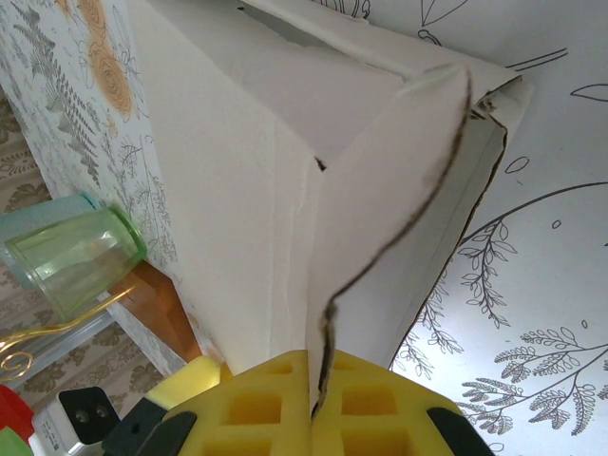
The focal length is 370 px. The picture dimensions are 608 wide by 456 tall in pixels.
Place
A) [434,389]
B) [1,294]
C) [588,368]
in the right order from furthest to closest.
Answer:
[1,294]
[434,389]
[588,368]

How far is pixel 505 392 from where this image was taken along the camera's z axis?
0.145 m

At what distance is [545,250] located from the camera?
107mm

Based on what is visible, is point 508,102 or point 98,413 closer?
point 508,102

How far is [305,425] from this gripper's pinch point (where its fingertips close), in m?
0.033

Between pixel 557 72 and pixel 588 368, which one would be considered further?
pixel 588 368

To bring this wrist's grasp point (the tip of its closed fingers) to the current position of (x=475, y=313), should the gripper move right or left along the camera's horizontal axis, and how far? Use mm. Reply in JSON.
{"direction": "right", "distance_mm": 61}

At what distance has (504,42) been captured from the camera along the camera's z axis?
8.8cm

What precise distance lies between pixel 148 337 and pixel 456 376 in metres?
0.558

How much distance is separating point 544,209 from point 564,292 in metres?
0.028

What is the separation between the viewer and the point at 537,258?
0.360 feet

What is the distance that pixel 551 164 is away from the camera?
0.095 metres

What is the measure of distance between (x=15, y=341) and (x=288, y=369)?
410 mm

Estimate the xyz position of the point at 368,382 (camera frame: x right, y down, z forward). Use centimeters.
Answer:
(1.2, 3.0, 7.2)

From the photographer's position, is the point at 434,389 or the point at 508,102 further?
the point at 434,389

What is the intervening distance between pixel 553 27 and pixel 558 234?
0.053 metres

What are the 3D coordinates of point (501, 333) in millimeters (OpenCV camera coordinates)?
(70, 38, 132)

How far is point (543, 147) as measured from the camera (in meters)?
0.094

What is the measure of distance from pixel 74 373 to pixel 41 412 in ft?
2.045

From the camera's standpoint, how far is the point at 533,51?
0.085 meters

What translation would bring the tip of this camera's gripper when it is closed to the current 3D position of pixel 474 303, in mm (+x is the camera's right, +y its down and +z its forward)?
(59, -8, 40)

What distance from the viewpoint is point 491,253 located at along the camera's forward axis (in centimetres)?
11.9

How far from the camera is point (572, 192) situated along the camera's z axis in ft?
0.310

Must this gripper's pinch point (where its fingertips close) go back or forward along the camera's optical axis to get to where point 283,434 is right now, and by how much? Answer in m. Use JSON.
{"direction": "back", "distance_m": 0.035}

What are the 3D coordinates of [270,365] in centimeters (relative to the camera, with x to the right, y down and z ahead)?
(-0.8, 3.0, 8.1)

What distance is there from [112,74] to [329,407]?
243 millimetres

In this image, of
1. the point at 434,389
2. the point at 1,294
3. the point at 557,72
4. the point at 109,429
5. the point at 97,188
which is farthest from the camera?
the point at 1,294
